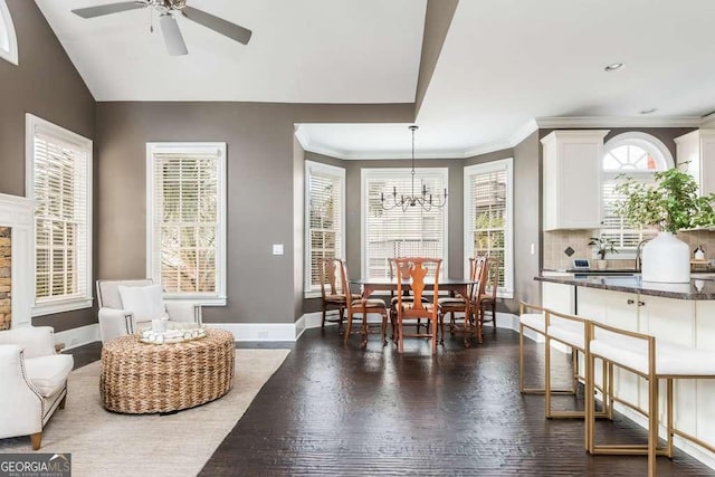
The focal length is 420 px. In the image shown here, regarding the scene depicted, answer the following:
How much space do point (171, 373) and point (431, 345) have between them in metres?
2.99

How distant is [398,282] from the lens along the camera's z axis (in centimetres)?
453

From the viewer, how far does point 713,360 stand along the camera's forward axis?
184 centimetres

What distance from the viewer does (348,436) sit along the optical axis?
253 cm

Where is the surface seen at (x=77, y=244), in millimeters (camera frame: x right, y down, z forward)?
(-3328, 66, 4938)

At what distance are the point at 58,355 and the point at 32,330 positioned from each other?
12.4 inches

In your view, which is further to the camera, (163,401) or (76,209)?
(76,209)

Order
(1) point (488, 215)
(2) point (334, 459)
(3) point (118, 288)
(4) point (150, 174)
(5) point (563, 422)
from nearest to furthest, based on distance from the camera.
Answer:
(2) point (334, 459) → (5) point (563, 422) → (3) point (118, 288) → (4) point (150, 174) → (1) point (488, 215)

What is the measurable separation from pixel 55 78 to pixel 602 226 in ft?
21.3

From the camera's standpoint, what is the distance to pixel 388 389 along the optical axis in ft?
11.0

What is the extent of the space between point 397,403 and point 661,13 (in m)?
3.32

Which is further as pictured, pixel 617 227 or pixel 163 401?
pixel 617 227

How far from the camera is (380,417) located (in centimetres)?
281

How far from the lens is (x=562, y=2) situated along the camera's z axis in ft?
8.94

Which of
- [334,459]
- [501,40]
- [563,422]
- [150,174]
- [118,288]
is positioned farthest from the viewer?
[150,174]

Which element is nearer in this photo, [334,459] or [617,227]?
[334,459]

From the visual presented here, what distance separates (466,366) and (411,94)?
10.8ft

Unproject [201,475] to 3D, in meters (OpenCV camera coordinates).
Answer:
(-0.78, 1.19, 2.08)

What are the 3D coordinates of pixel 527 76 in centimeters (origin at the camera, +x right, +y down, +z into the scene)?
(161, -153, 391)

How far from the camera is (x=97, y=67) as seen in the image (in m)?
4.85

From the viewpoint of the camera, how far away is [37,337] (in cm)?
287

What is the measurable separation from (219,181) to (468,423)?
4038mm

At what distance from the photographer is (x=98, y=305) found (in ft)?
16.0
